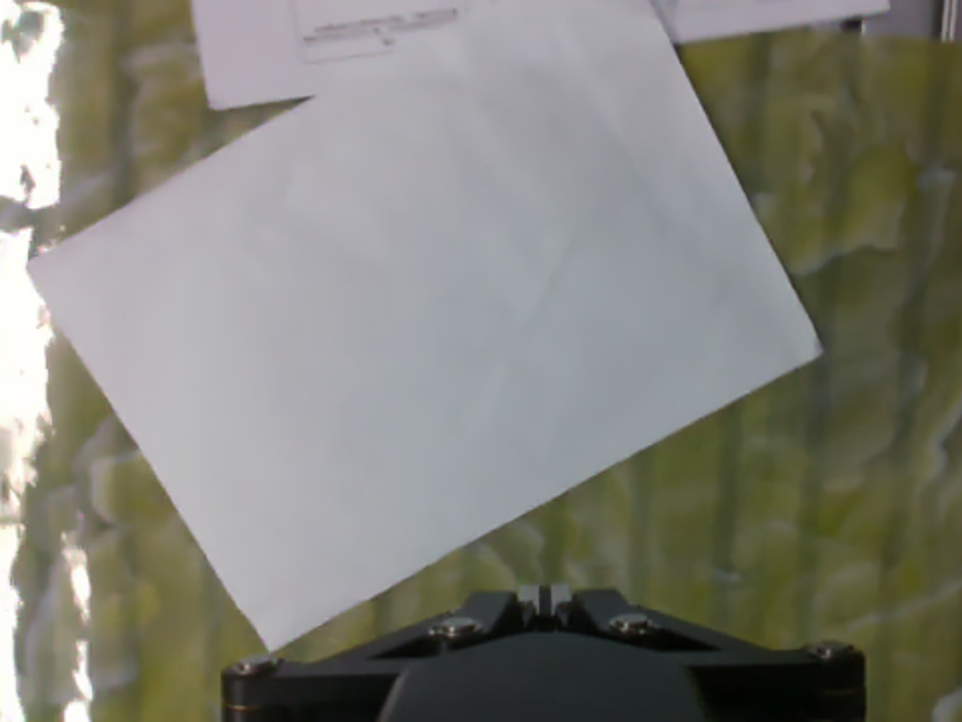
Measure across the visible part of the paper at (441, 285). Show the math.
Physical size ≈ 29.4 cm
Edges: (143, 446), (715, 138)
Size in the image = √((715 - 143)² + (446 - 138)²) = 650 px
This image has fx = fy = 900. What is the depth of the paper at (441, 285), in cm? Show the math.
Depth = focal length · physical size / size in the image = 900 · 29.4 / 650 = 40.7 cm
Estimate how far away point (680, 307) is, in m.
0.412
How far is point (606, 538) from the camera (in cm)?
42.5
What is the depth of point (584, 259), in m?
0.409
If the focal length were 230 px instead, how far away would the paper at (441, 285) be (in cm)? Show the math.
Depth = focal length · physical size / size in the image = 230 · 29.4 / 650 = 10.4 cm
